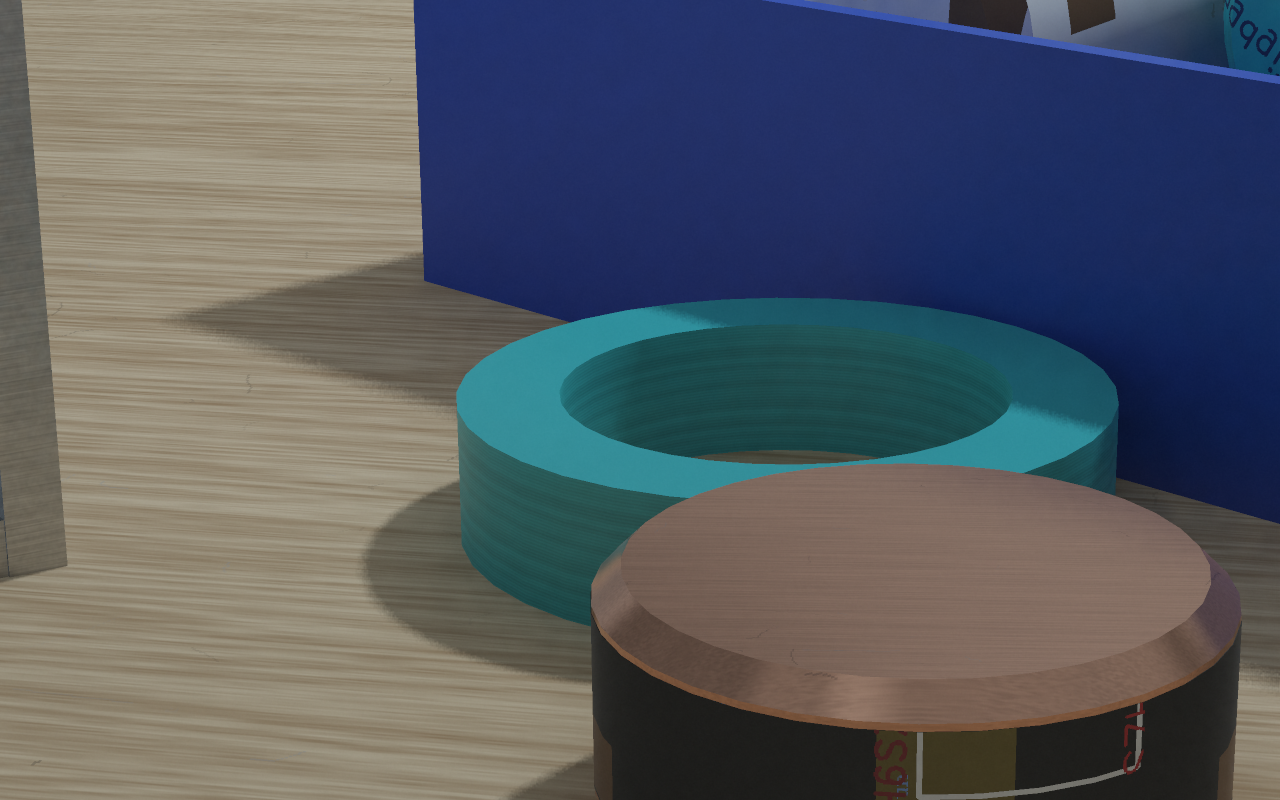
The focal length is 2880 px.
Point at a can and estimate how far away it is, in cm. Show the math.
Location: (913, 644)
Edges: (591, 631), (1240, 631)
Apparent span = 1240 - 591 = 649 px
True span ≈ 8.2 cm
Distance from the camera = focal length * true span / apparent span = 2880 * 8.2 / 649 = 36.4 cm
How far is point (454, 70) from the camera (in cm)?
61.6
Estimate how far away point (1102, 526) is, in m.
0.389
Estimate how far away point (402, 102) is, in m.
0.817
